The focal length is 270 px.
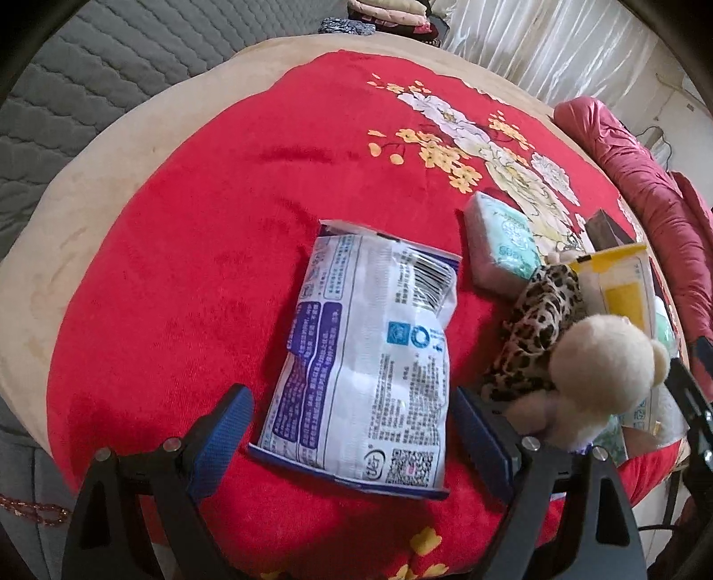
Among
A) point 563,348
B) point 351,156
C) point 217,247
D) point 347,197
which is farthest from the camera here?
point 351,156

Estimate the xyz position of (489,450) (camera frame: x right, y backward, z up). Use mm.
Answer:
(43, -72, -44)

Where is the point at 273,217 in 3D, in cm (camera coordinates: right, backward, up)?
(-4.5, -14.3, 5.3)

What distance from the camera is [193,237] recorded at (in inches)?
4.86

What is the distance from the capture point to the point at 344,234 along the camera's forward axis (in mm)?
111

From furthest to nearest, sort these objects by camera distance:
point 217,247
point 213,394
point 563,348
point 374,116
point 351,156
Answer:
point 374,116 > point 351,156 > point 217,247 > point 213,394 > point 563,348

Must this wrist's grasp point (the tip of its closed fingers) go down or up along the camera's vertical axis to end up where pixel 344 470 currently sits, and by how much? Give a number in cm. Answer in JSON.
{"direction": "down", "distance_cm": 1.8}

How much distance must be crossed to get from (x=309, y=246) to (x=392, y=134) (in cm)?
17.0

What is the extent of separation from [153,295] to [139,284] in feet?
0.039

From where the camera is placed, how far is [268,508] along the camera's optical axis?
3.41 inches

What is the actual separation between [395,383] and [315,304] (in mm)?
41

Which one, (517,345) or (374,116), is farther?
(374,116)

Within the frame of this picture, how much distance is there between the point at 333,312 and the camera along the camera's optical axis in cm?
9.9

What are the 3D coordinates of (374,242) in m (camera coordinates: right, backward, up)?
(0.008, -0.103, 0.027)

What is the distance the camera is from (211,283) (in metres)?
0.116

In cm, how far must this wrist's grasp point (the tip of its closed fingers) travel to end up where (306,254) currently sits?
6.9

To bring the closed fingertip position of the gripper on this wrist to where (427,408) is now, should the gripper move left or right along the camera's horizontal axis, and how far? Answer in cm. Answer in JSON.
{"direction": "right", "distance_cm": 2.5}

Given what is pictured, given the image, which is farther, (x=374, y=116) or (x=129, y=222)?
(x=374, y=116)

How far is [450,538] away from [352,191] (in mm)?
212

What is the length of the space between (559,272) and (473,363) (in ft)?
0.227

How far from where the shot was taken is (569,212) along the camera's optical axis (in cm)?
26.7

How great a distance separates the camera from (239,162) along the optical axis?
161 mm

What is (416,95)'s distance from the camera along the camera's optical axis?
31.8cm

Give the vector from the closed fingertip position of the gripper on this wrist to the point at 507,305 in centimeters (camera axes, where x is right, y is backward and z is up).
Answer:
(9.9, -2.5, 3.9)

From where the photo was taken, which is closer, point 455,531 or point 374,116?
point 455,531

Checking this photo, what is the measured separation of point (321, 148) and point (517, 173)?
0.847 feet

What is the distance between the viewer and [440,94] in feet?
1.142
